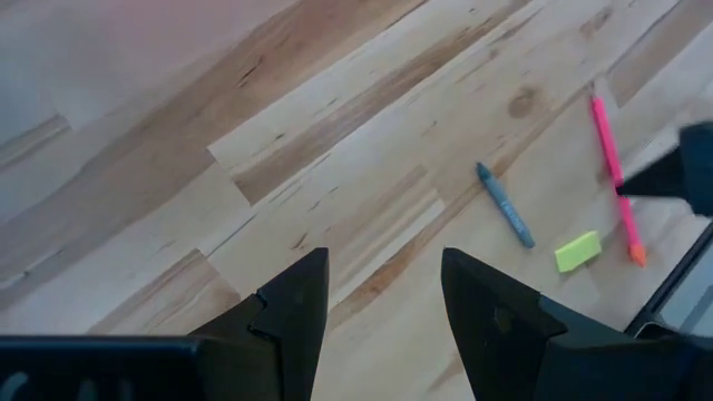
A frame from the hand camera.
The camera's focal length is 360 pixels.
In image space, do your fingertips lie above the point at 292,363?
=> yes
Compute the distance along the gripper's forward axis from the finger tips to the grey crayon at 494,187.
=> 17.6 cm
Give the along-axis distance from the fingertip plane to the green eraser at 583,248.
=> 19.5 cm
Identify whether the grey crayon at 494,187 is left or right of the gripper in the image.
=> right
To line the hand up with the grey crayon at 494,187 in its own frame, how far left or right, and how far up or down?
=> right by 9.6 cm, then down by 3.0 cm
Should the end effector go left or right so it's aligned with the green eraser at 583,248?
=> right
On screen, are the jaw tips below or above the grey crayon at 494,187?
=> below
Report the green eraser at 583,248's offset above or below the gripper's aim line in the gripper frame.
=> down by 9.4 cm
